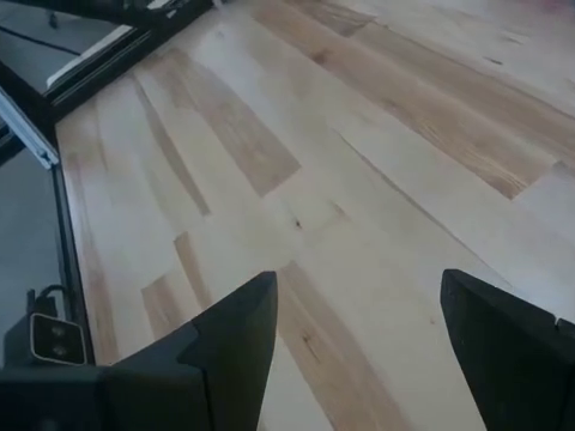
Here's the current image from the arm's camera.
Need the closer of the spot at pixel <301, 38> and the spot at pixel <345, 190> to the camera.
The spot at pixel <345, 190>.
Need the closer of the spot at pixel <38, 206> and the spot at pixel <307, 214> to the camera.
The spot at pixel <307, 214>.
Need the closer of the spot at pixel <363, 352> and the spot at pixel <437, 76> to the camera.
The spot at pixel <363, 352>.
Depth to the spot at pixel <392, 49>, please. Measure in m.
0.382 m.
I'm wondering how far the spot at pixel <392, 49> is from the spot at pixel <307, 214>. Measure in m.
0.199 m.
